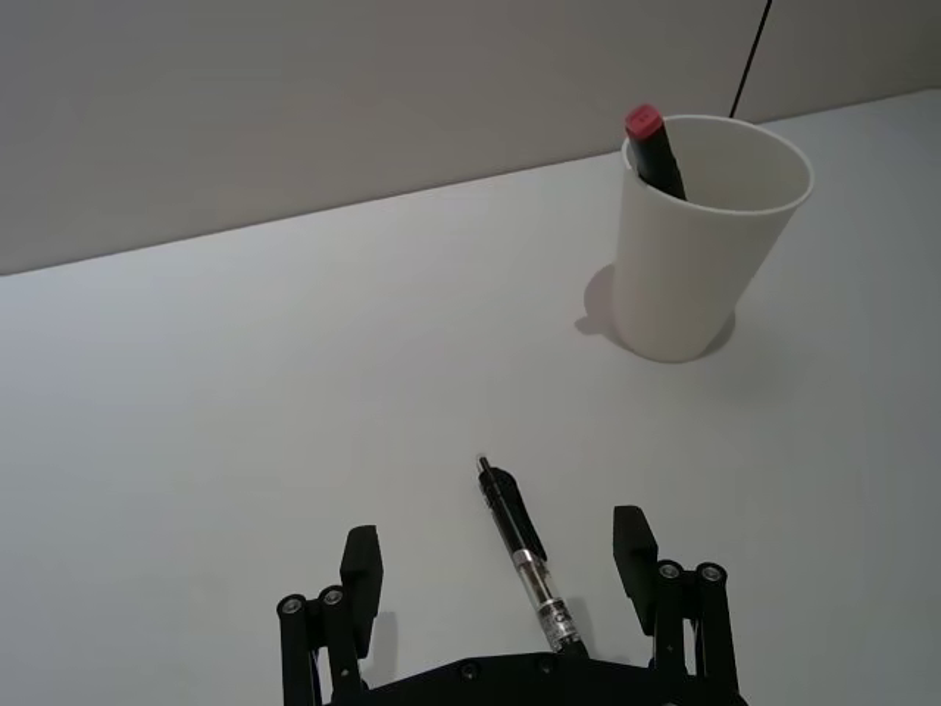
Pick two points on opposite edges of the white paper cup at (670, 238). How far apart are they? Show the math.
True size: about 12.2 cm
Edge pixels: (615, 324), (746, 122)
Size in pixels = sqrt((746 - 615)^2 + (324 - 122)^2) = 241 px
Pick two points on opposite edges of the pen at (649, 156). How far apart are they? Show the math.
True size: about 1.4 cm
Edge pixels: (637, 160), (670, 150)
Size in pixels = sqrt((670 - 637)^2 + (160 - 150)^2) = 34 px
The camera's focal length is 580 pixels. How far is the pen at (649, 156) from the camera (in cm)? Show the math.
Depth = focal length * true size / size in pixels = 580 * 1.4 / 34 = 23.9 cm
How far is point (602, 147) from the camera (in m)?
0.485
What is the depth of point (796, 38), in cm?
47.5
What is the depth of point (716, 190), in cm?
30.6
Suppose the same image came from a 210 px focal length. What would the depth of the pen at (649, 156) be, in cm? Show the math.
Depth = focal length * true size / size in pixels = 210 * 1.4 / 34 = 8.6 cm
